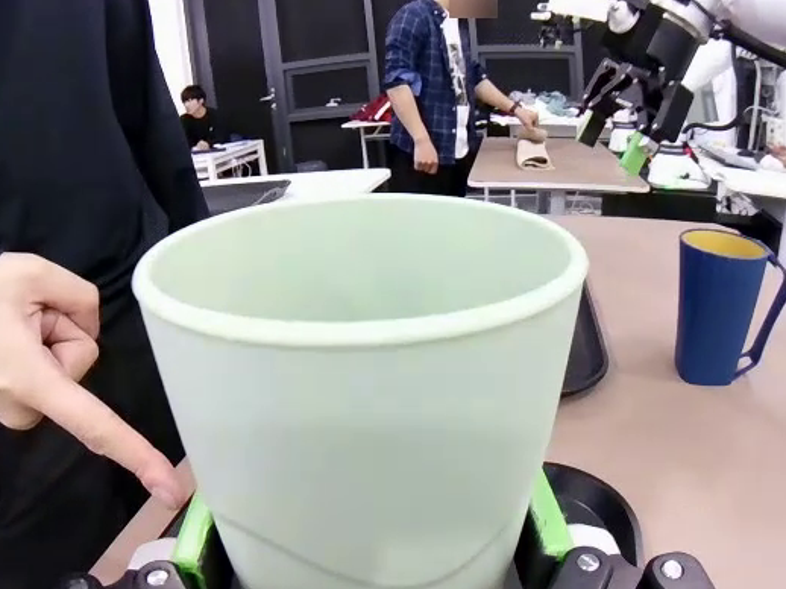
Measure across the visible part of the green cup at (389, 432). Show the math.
Actual size ~ 6.4 cm
Edge pixels: (179, 432), (551, 432)
Apparent size = 551 - 179 = 372 px
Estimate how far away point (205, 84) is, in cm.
482.2
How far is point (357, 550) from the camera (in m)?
0.084
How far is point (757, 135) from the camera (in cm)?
389.0
